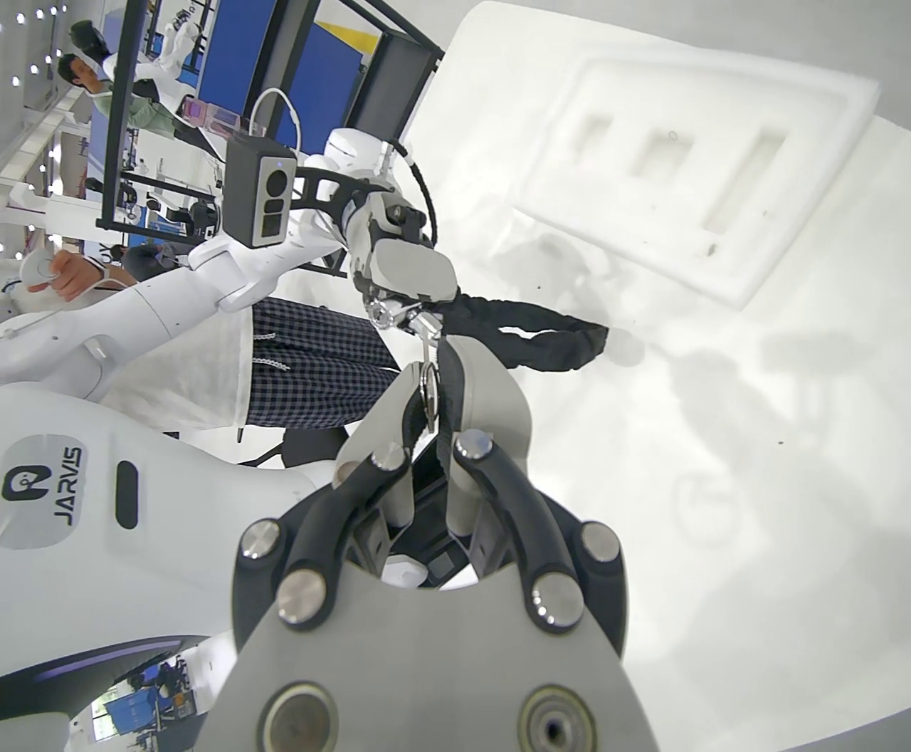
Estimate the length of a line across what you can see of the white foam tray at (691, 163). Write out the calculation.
True span ≈ 22.0 cm
Edges: (642, 264), (734, 53)
Span in the image = √((734 − 642)² + (264 − 53)²) = 230 px
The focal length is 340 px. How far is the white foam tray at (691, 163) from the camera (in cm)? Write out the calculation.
Distance from the camera = focal length × true span ÷ span in the image = 340 × 22.0 ÷ 230 = 32.5 cm
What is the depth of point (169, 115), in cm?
248.3
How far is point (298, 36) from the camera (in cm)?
78.5
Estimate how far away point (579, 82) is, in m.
0.400
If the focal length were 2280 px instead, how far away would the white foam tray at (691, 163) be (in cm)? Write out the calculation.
Distance from the camera = focal length × true span ÷ span in the image = 2280 × 22.0 ÷ 230 = 218.1 cm
